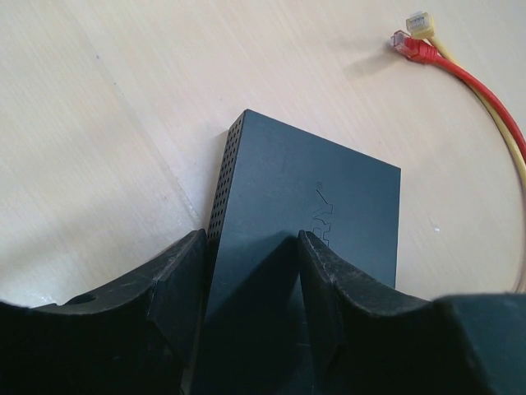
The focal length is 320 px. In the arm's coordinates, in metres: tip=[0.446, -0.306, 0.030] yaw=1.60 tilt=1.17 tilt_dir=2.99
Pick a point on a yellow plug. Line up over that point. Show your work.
Yellow plug: pixel (421, 24)
Going straight down, the gripper lands at: (252, 237)
Offset right in the image ≈ 0.125 m
Offset up in the image ≈ 0.157 m
Image right, in the arm's axes = (cos(yaw), sin(yaw)) = (cos(1.60), sin(1.60)) = (-0.029, 1.000)
Image up, in the arm's axes = (-sin(yaw), cos(yaw)) = (-1.000, -0.029)
Move = offset right × image right + offset up × image up = 0.125 × (-0.029, 1.000) + 0.157 × (-1.000, -0.029) = (-0.161, 0.120) m
New position = tip + move = (0.446, -0.306) + (-0.161, 0.120) = (0.285, -0.186) m
Distance to move = √((-0.161)² + 0.120²) = 0.201 m
Lined up to begin with (within 0.02 m)? 0.201 ≥ 0.02, so no
